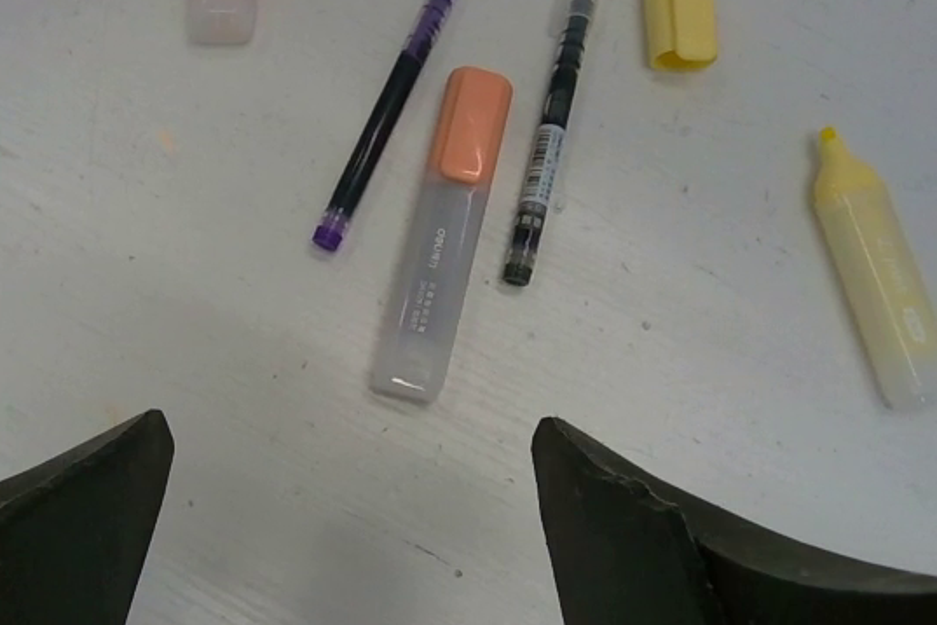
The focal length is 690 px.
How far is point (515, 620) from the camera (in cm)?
22.1
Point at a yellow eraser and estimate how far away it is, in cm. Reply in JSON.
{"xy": [679, 11], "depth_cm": 24.1}
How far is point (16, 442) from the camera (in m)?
0.224
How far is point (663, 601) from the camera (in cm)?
8.6
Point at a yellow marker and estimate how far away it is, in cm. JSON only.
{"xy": [878, 269], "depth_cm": 23.2}
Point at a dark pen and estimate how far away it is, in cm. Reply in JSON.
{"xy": [548, 138], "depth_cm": 23.8}
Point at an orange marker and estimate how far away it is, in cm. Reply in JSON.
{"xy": [444, 257], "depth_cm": 22.7}
